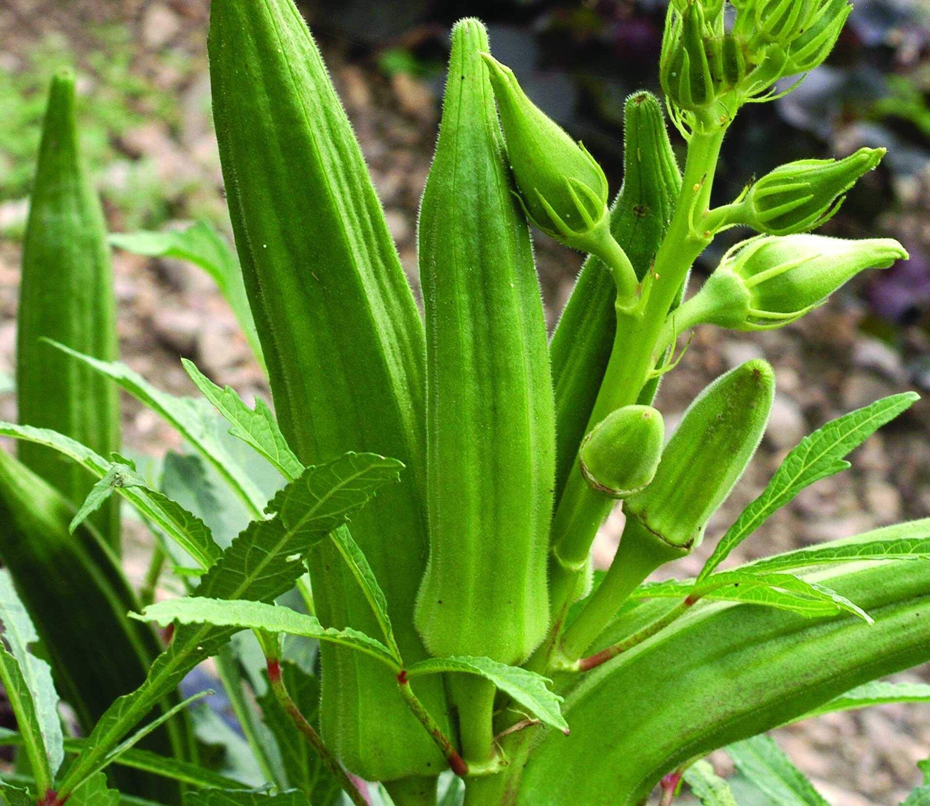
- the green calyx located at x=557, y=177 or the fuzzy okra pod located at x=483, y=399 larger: The fuzzy okra pod.
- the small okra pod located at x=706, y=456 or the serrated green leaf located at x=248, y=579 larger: The serrated green leaf.
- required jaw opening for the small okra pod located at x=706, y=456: 16 millimetres.
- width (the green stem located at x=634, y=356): 9 millimetres.
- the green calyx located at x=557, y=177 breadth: 17 millimetres.
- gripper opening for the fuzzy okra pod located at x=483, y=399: 25 millimetres.
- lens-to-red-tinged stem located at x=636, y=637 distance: 360 millimetres.
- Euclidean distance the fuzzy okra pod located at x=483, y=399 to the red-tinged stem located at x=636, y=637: 63 millimetres.
